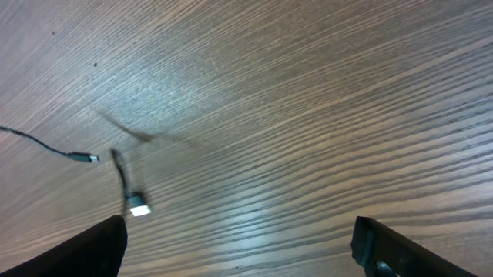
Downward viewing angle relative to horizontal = 66°
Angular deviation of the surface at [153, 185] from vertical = 90°
